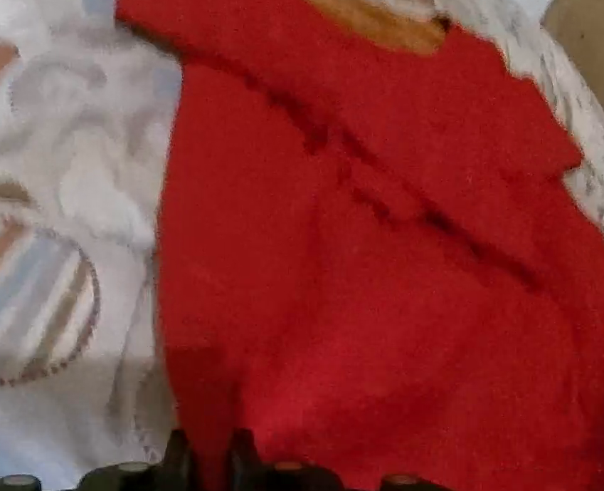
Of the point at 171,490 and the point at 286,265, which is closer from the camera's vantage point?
the point at 171,490

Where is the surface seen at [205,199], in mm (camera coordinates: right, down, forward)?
(-45, -22, 247)

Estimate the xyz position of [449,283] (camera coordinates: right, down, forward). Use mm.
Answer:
(77, 18, 267)

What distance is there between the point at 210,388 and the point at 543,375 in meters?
0.19

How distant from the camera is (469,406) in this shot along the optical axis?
227 millimetres

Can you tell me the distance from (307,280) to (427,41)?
0.41m

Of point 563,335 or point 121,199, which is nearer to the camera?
point 121,199

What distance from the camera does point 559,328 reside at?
0.29m

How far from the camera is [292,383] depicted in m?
0.19

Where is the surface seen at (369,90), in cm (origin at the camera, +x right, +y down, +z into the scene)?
(4.9, -10.9, 35.8)

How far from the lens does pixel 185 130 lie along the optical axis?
277 mm

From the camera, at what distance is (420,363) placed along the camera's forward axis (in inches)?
8.90

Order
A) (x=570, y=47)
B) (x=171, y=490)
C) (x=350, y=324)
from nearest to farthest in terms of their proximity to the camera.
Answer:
(x=171, y=490) → (x=350, y=324) → (x=570, y=47)

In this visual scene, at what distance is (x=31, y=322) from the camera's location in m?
0.19

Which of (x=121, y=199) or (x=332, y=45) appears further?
(x=332, y=45)

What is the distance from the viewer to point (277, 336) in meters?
0.20

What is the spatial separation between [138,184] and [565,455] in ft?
0.86

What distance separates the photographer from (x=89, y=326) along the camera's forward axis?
20.0 centimetres

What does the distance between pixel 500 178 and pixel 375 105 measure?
10.4 cm

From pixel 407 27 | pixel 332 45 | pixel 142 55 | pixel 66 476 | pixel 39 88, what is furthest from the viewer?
pixel 407 27

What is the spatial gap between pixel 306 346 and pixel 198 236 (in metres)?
0.07

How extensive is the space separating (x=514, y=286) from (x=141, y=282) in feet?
0.70

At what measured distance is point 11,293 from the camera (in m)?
0.20
